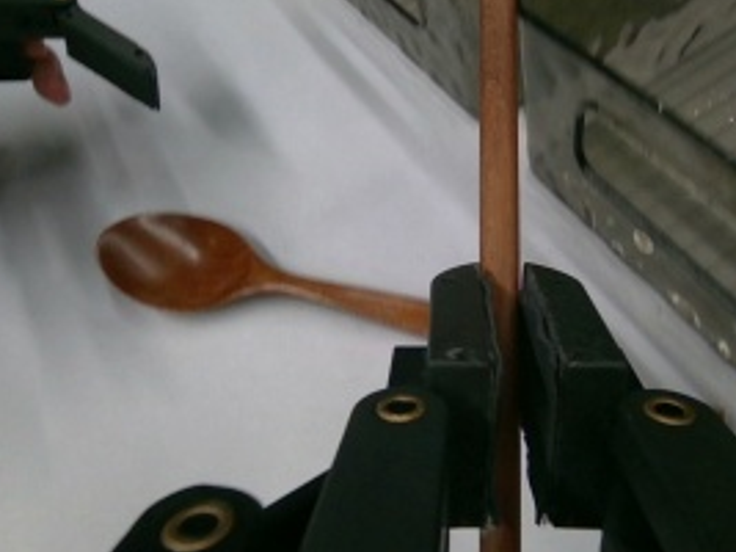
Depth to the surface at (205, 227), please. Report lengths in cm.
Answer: 24.7
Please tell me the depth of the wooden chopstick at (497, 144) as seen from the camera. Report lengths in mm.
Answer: 97
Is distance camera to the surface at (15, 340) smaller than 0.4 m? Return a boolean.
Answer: True
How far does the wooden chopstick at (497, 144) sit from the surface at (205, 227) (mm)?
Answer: 173
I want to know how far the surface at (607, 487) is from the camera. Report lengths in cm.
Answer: 6.8
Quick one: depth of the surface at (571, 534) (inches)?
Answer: 6.6
